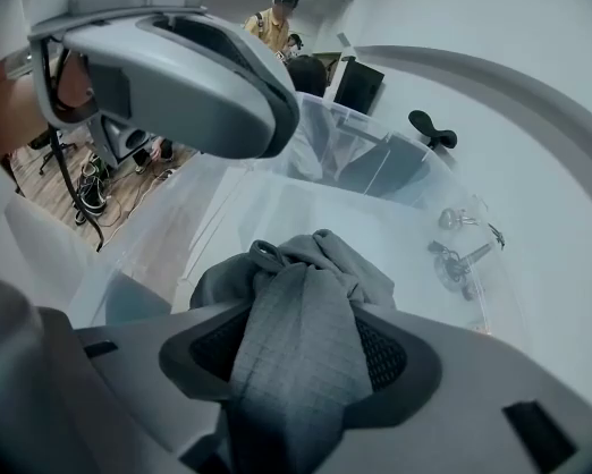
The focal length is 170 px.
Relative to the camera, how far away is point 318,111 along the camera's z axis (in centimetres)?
39.3

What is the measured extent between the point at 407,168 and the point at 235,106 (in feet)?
1.87

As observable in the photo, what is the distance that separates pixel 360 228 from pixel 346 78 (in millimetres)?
1059

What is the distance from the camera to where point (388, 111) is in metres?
1.10

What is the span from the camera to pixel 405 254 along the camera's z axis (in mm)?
520

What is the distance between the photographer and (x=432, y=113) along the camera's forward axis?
2.285 feet

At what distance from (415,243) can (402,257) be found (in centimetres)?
8.5

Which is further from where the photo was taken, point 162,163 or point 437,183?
point 162,163

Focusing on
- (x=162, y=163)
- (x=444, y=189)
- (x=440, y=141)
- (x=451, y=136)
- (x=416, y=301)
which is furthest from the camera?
(x=162, y=163)

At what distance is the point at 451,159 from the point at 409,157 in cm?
51.9

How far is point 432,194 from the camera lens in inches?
15.75

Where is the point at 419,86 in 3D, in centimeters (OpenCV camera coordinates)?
(84.2, -101.0, 74.9)

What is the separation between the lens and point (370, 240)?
0.53 metres

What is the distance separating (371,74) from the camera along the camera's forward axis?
3.292ft

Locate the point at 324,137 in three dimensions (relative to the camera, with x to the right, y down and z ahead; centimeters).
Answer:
(8.4, -29.1, 44.9)

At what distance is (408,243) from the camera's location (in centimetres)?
53.5

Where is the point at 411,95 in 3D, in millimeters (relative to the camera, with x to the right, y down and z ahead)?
(821, -991, 835)

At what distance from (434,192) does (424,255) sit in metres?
0.24

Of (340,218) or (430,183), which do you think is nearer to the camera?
(430,183)

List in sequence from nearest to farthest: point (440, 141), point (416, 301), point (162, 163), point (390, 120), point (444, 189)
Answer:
point (444, 189) → point (416, 301) → point (440, 141) → point (390, 120) → point (162, 163)

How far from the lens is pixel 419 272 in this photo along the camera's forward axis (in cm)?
49.6

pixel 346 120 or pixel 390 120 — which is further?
pixel 390 120

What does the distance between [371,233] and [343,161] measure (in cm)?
25.4
